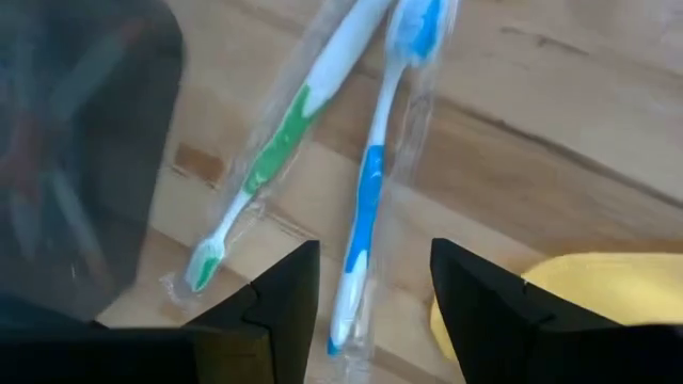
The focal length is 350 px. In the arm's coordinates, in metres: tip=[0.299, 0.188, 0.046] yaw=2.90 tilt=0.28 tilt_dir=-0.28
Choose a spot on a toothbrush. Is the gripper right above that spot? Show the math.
Toothbrush: at (337, 58)
Spot straight below the gripper: (404, 192)
Gap right in the picture ≈ -0.031 m
Gap up in the picture ≈ 0.057 m
Picture right, in the arm's axes = (cos(yaw), sin(yaw)) = (cos(2.90), sin(2.90)) = (-0.971, 0.239)
Picture up, in the arm's axes = (-sin(yaw), cos(yaw)) = (-0.239, -0.971)
Move = gap right × picture right + gap up × picture up = -0.031 × (-0.971, 0.239) + 0.057 × (-0.239, -0.971) = (0.016, -0.063) m
Target = tip + move = (0.299, 0.188) + (0.016, -0.063) = (0.315, 0.125) m
Distance to move = √(0.016² + (-0.063)²) = 0.065 m
Lined up (within 0.02 m)? 0.065 ≥ 0.02, so no
